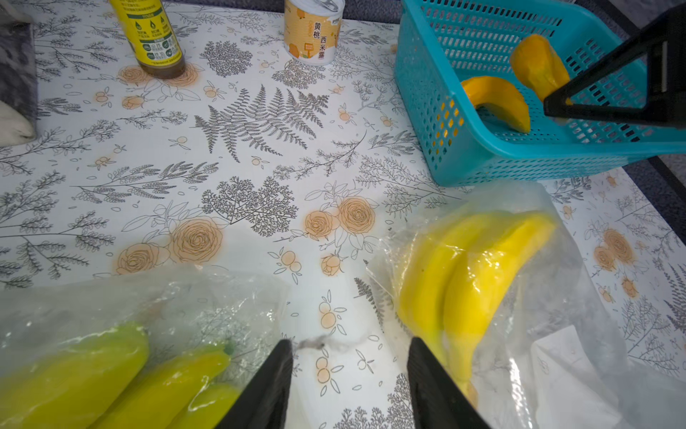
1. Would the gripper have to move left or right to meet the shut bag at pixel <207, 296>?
left
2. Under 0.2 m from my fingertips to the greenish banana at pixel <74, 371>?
yes
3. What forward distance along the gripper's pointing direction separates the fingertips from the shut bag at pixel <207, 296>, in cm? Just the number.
7.9
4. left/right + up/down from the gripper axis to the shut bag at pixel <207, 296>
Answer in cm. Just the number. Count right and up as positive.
[-11.0, -5.3]
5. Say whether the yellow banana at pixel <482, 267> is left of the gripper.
no
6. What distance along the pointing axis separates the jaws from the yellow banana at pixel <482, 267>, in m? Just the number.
0.064
